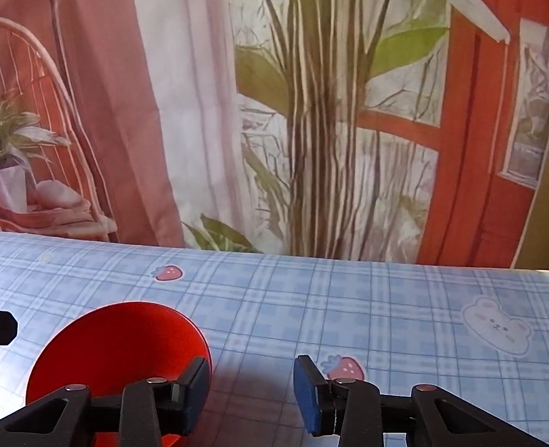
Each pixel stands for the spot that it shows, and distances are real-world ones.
**Question:** How far off is the point at (403, 175) from the point at (82, 44)? Reply in plain English.
**Answer:** From the point at (82, 44) to the point at (403, 175) it is 14.6 inches.

**Question:** Work out how far the point at (165, 87) is from the camera's viewpoint. Reply in plain English.
**Answer:** The point at (165, 87) sits 14.4 inches from the camera.

**Question:** Looking at this photo, would you say the point at (371, 257) is nearer to the camera than the point at (51, 194)? Reply YES or NO.
**Answer:** YES.

**Question:** What's farther from the viewpoint: the point at (6, 178) or the point at (535, 272)? Reply in plain English.
**Answer:** Between the point at (6, 178) and the point at (535, 272), the greater distance from the camera belongs to the point at (6, 178).

**Question:** Estimate the real-world distance between the point at (51, 194) and the point at (535, 272). Reply in plain English.
**Answer:** The 3D distance between the point at (51, 194) and the point at (535, 272) comes to 25.5 inches.

